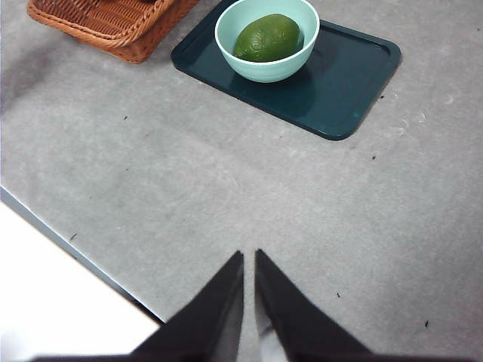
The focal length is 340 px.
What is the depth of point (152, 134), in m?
0.413
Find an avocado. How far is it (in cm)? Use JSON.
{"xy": [267, 37], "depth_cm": 38.8}
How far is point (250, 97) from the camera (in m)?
0.418
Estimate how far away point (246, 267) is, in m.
0.326
